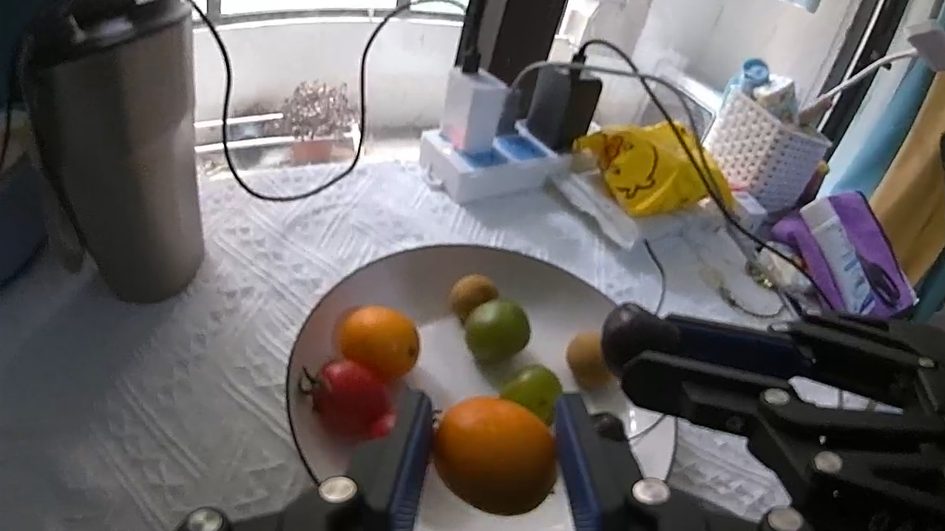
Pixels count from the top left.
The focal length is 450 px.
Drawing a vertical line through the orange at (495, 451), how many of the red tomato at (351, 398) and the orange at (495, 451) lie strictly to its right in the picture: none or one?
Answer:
none
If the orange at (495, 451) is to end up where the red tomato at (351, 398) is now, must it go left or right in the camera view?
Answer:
left
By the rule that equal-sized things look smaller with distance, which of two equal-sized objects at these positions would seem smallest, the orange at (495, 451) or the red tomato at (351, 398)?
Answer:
the red tomato
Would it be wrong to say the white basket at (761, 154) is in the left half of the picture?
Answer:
yes
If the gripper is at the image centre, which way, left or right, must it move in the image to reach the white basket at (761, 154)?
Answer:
right
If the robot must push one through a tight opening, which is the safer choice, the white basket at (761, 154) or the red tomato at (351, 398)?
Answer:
the red tomato
